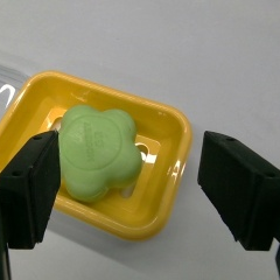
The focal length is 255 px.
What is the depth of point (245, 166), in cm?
7.2
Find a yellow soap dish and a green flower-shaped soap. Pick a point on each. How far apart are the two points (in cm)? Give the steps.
Yellow soap dish: at (153, 222), depth ≈ 14.7 cm
Green flower-shaped soap: at (100, 151), depth ≈ 15.5 cm
Offset in the image plane ≈ 5.1 cm
Depth offset = 15.5 - 14.7 = 0.8 cm
Straight-line distance = sqrt(offset in the image plane^2 + depth offset^2) = sqrt(5.1^2 + 0.8^2) = 5.2 cm
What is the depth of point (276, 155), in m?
0.20
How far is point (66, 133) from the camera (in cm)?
16.2
